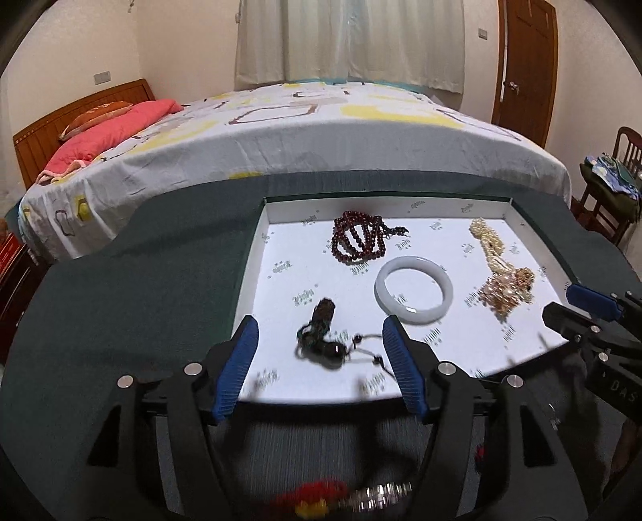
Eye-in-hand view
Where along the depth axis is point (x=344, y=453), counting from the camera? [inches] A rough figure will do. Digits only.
5
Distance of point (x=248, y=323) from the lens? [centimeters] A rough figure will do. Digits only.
11
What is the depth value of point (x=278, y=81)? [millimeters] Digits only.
1391
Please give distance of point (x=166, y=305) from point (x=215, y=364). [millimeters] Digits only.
163
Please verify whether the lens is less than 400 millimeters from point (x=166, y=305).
yes
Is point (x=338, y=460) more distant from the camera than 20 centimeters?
no
